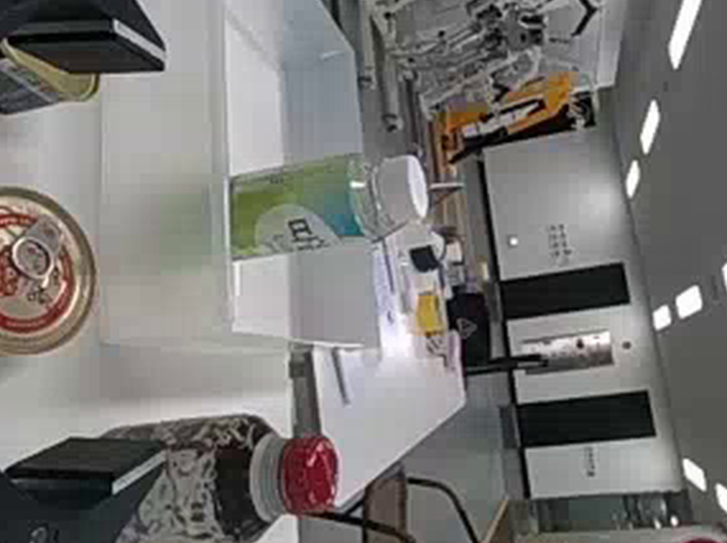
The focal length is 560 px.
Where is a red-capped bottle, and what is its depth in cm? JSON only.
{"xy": [218, 477], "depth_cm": 27.0}
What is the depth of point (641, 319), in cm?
896.7
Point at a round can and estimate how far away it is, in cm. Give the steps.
Pixel: (26, 268)
Endpoints: (28, 192), (28, 353)
Span in the image = 353 - 192 = 161 px
Real span ≈ 7.6 cm
Depth = focal length · real span / span in the image = 560 · 7.6 / 161 = 26.4 cm
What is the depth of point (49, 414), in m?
0.289
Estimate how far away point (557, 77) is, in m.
6.049
